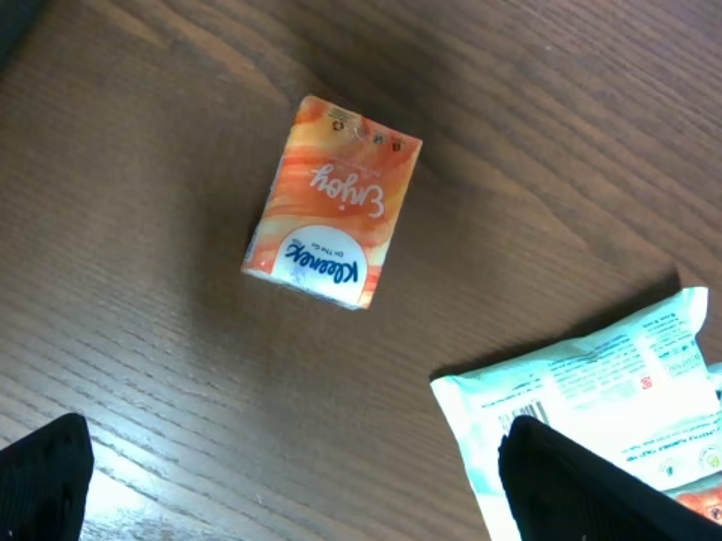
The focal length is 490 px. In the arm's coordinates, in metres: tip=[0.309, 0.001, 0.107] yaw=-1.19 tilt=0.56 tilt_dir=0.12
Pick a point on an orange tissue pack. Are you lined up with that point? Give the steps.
Orange tissue pack: pixel (337, 194)
Going straight down, the gripper lands at: (246, 371)
Gap right in the image ≈ 0.032 m
Gap up in the image ≈ 0.072 m
Image right, in the arm's axes = (cos(yaw), sin(yaw)) = (cos(-1.19), sin(-1.19)) = (0.372, -0.928)
Image up, in the arm's axes = (-sin(yaw), cos(yaw)) = (0.928, 0.372)
Move = gap right × image right + gap up × image up = 0.032 × (0.372, -0.928) + 0.072 × (0.928, 0.372) = (0.079, -0.003) m
Target = tip + move = (0.309, 0.001) + (0.079, -0.003) = (0.388, -0.002) m
Distance to move = √(0.079² + (-0.003)²) = 0.079 m
Lined up (within 0.02 m)? 0.079 ≥ 0.02, so no
